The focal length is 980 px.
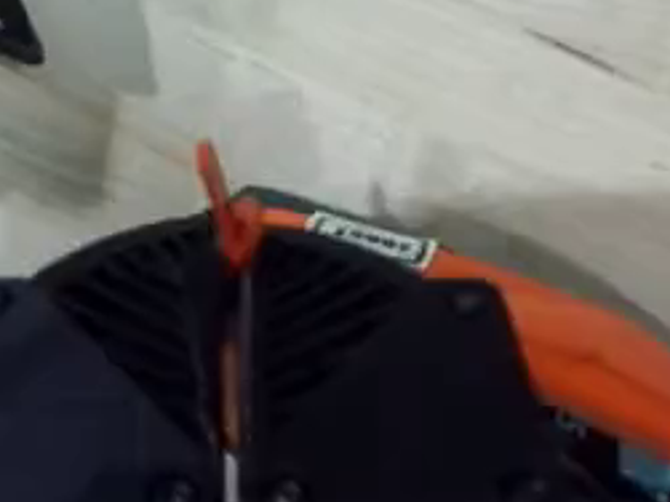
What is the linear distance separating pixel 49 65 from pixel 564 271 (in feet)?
0.630

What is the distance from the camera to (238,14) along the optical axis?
0.336 m

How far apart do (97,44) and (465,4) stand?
13.1 cm

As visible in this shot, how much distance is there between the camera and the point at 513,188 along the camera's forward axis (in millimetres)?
325

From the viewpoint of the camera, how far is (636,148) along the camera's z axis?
32.0 cm

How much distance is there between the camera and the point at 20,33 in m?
0.255

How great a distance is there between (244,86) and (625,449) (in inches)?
6.46

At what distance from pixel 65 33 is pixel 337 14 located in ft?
0.329

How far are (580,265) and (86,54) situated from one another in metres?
0.184

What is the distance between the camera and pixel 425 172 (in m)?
0.328

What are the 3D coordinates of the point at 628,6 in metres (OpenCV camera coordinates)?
(0.094, -0.079, 0.321)

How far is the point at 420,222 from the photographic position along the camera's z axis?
1.079ft

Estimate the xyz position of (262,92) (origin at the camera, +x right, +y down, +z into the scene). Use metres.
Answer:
(-0.025, -0.055, 0.335)

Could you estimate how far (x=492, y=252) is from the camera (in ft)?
1.070

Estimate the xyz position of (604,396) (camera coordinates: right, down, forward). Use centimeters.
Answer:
(6.8, 3.6, 26.4)

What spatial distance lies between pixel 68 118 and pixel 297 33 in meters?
0.089

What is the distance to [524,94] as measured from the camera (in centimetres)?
32.4

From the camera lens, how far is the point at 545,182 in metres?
0.324
